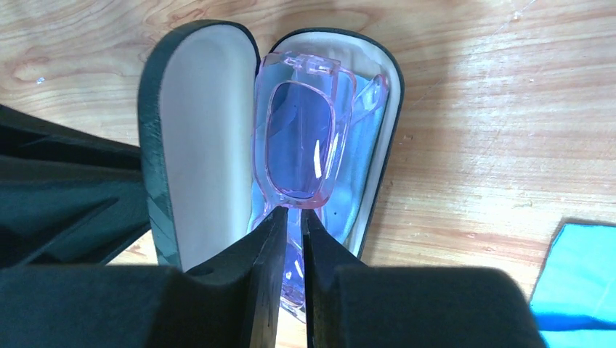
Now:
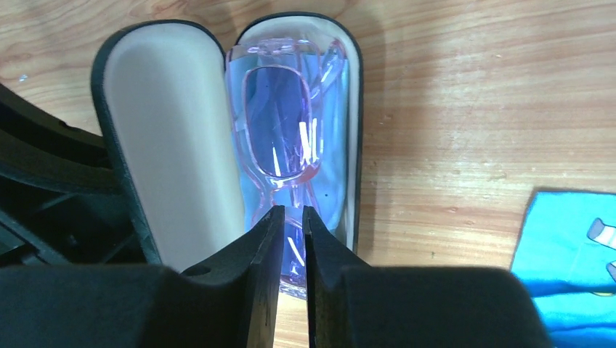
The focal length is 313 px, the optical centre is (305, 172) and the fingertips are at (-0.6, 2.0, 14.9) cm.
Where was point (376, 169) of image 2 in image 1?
[392, 189]
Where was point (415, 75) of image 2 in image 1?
[438, 96]
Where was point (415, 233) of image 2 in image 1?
[430, 255]
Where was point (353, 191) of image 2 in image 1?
[367, 212]
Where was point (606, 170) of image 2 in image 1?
out of view
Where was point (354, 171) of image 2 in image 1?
[372, 194]
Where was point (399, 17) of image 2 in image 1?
[424, 36]
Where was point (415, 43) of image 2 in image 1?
[441, 63]
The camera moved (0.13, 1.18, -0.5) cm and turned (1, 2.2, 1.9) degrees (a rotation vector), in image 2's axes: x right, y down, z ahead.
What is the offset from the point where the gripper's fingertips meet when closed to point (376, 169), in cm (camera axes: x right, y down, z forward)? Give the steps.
In image 1: (392, 189)
Lens distortion: small
Corrected for the turn = (392, 189) rotated by (-1, -2.2, -1.9) degrees = (380, 192)
Shift in y = 192 - 169 = 23 px
Pixels from centre = 192 - 172 = 20 px
Depth = (focal length × move down - pixels from centre × move ahead) / shift = (313 × 1.18 - 20 × (-0.5)) / 23 = (369.34 - (-10)) / 23 = 379.34 / 23 = 16.5 cm
Right of the camera = (x - centre x) × depth / focal length = (376 - 305) × 16.5 / 313 = 3.7 cm
Down from the camera = (y - centre y) × depth / focal length = (169 - 172) × 16.5 / 313 = -0.2 cm
From the fingertips = (right, down, depth) - fingertips = (3.7, -0.2, 16.5) - (-0.6, 2.0, 14.9) = (4.3, -2.2, 1.6) cm
Would the fingertips close on that exact spot? no
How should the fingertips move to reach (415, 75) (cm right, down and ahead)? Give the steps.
In image 1: (438, 96)
Lens distortion: small
Corrected for the turn = (438, 96) rotated by (-1, -2.2, -1.9) degrees = (421, 99)
Shift in y = 99 - 75 = 24 px
Pixels from centre = 99 - 172 = -73 px
Depth = (focal length × move down - pixels from centre × move ahead) / shift = (313 × 1.18 - (-73) × (-0.5)) / 24 = (369.34 - 36.5) / 24 = 332.84 / 24 = 13.9 cm
Right of the camera = (x - centre x) × depth / focal length = (415 - 305) × 13.9 / 313 = 4.9 cm
Down from the camera = (y - centre y) × depth / focal length = (75 - 172) × 13.9 / 313 = -4.3 cm
From the fingertips = (right, down, depth) - fingertips = (4.9, -4.3, 13.9) - (-0.6, 2.0, 14.9) = (5.5, -6.3, -1.0) cm
Would the fingertips close on that exact spot? no
